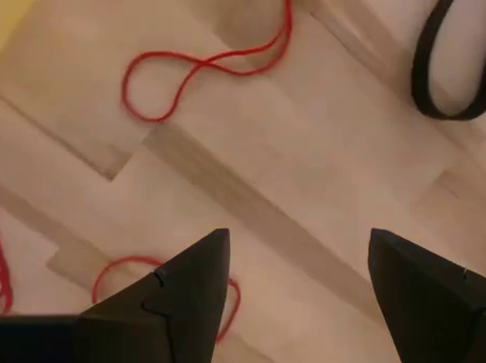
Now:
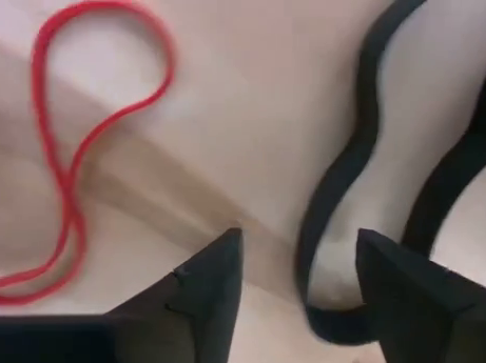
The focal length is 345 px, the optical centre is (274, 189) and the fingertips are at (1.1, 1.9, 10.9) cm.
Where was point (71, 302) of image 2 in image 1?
[271, 84]
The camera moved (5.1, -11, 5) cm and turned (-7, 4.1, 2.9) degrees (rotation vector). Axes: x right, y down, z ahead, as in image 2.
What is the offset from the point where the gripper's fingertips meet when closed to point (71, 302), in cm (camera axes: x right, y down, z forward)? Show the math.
In image 1: (271, 84)
Lens distortion: small
With the camera's turn undone = (271, 84) rotated by (7, -4.1, -2.9) degrees = (239, 36)
Parallax in y = 36 − 302 = -266 px
Pixels from centre = 36 − 189 = -153 px
Depth = (focal length × move down − pixels from centre × move ahead) / parallax = (345 × (-11) − (-153) × 5) / (-266) = (-3795 − (-765)) / (-266) = -3030 / (-266) = 11.4 cm
Right of the camera = (x − centre x) × depth / focal length = (71 − 274) × 11.4 / 345 = -6.7 cm
Down from the camera = (y − centre y) × depth / focal length = (302 − 189) × 11.4 / 345 = 3.7 cm
Offset = (right, down, depth) − fingertips = (-6.7, 3.7, 11.4) − (1.1, 1.9, 10.9) = (-7.8, 1.8, 0.5) cm
Between the fingers? no
